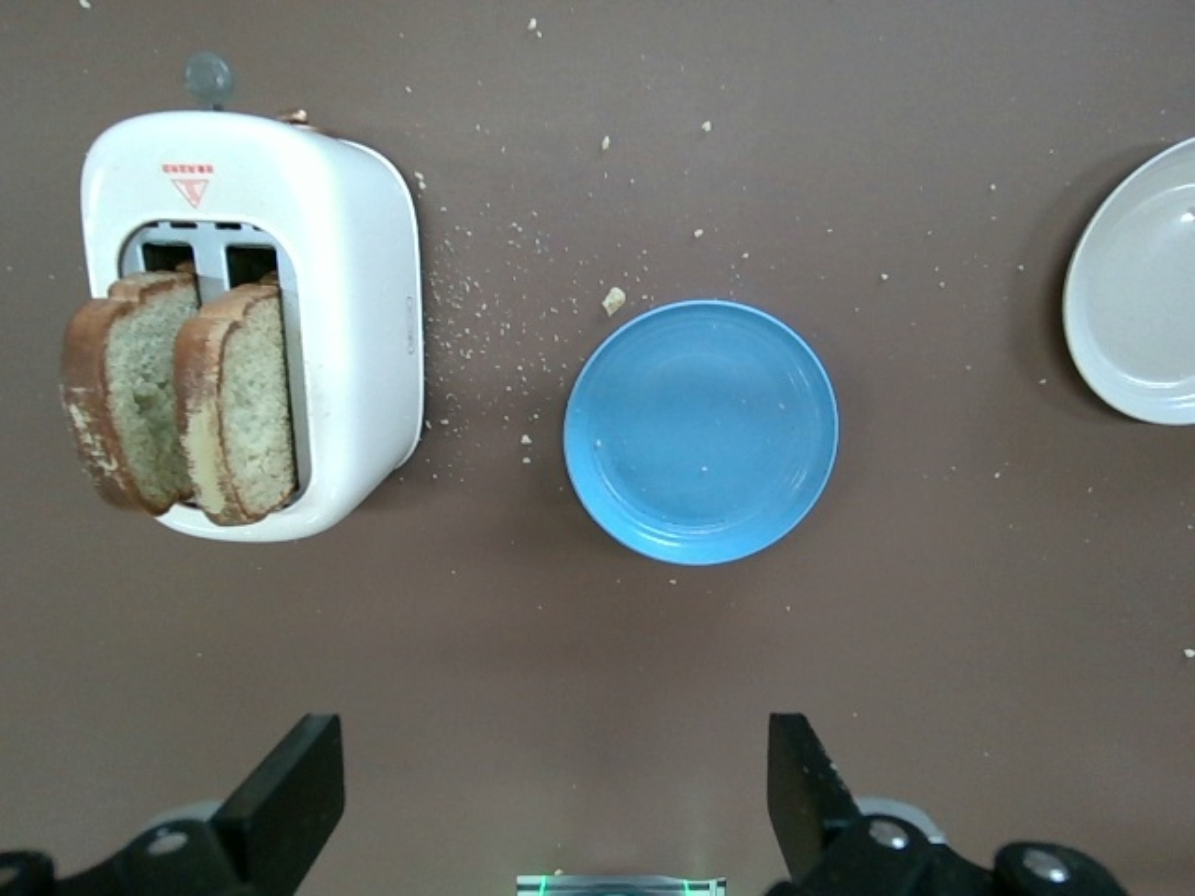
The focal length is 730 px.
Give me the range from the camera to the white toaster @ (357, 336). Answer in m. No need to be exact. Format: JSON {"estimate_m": 0.38}
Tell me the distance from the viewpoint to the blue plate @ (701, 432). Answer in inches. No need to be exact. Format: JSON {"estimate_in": 21}
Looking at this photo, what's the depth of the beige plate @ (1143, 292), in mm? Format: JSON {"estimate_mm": 501}
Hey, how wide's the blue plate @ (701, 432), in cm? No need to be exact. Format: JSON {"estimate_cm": 20}
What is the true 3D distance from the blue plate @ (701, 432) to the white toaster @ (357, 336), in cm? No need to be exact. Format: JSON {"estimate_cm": 26}
